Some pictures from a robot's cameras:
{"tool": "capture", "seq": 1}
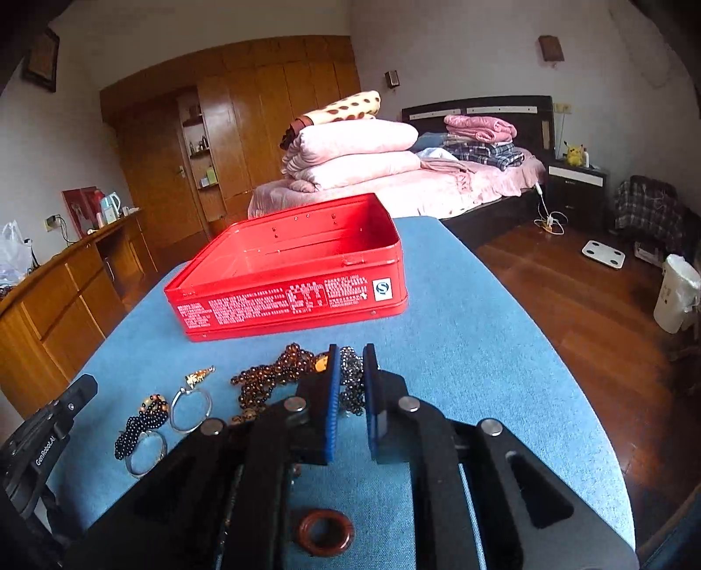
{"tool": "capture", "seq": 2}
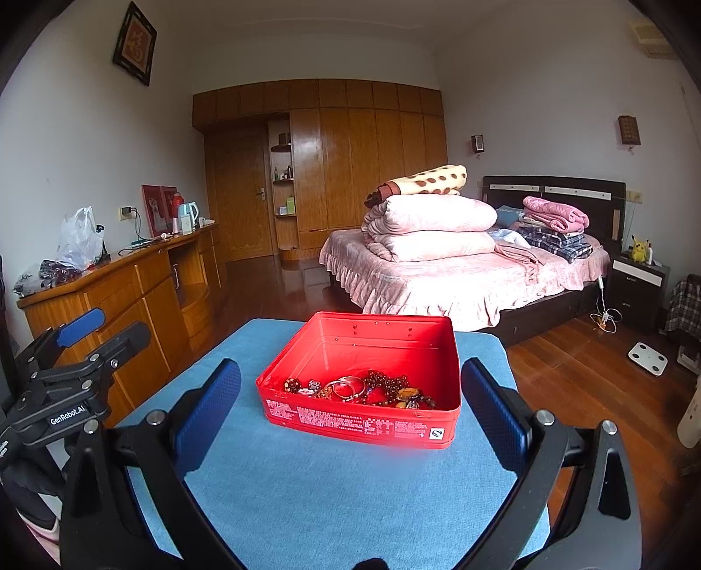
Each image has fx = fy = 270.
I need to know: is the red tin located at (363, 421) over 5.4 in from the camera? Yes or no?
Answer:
yes
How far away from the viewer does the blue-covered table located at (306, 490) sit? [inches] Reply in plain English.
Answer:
It's 8.8 in away.
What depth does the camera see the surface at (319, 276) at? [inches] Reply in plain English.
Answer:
I'd say 116.4 in.
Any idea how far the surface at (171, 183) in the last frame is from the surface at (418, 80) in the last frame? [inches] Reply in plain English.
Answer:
That's roughly 144.6 in.
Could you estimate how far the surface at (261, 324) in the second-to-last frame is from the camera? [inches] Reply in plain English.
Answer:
The surface at (261, 324) in the second-to-last frame sits about 9.8 in away.
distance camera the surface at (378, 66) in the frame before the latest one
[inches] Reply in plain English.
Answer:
108.3 in or so.
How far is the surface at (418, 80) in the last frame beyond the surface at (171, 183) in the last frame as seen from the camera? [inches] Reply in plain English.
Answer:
Around 35.8 in, I think.
